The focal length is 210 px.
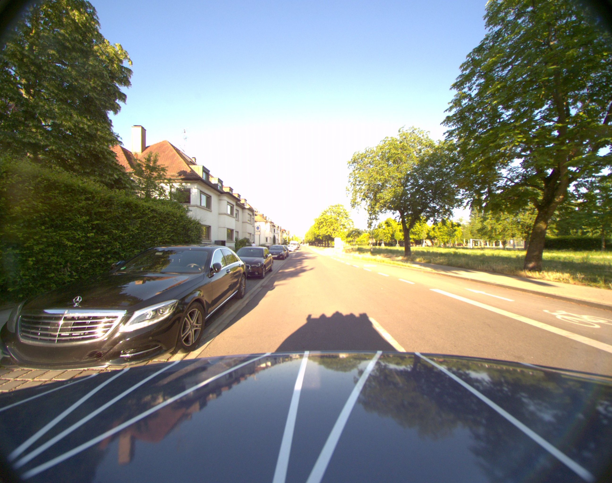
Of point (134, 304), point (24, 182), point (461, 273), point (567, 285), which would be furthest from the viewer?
point (461, 273)

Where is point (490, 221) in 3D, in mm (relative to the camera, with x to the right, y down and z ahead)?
(27816, -3404, 32673)

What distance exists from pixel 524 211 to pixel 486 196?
126 inches

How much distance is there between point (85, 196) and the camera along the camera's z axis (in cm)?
557

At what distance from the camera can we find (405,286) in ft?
25.7

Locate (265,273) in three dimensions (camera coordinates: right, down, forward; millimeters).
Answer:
(-1978, 1429, 10296)

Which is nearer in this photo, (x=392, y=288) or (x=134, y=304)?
(x=134, y=304)

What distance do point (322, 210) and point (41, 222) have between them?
178 feet

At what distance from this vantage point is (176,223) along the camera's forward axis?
992 centimetres

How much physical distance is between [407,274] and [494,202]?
452 centimetres

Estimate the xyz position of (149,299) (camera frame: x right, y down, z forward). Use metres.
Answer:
(-2.16, 0.76, 2.94)

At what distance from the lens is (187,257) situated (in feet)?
13.9

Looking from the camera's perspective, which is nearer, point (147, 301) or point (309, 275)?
point (147, 301)

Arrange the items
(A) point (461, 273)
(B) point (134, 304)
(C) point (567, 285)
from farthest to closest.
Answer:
1. (A) point (461, 273)
2. (C) point (567, 285)
3. (B) point (134, 304)

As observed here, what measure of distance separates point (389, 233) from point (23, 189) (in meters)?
82.6

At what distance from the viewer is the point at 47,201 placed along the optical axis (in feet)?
15.6

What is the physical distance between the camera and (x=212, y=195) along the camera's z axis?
21595 mm

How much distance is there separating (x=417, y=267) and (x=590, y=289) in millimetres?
6842

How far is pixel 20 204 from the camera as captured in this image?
14.1 ft

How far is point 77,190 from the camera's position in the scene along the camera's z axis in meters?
5.50

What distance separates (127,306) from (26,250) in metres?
3.96

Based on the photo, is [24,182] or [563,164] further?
[563,164]

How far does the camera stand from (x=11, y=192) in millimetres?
4197
